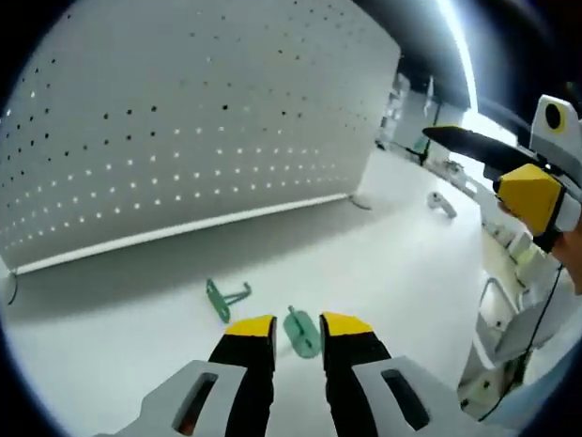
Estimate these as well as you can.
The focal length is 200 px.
the white table at (386, 255) vs the spot at pixel (349, 212) farther: the spot at pixel (349, 212)
Euclidean the white table at (386, 255)–the pegboard at (180, 114): 327 mm
the pegboard at (180, 114) camera range: 155 mm
the spot at pixel (303, 182) depth from viewpoint: 321 mm
range the spot at pixel (311, 265) to the spot at pixel (276, 62): 244 mm
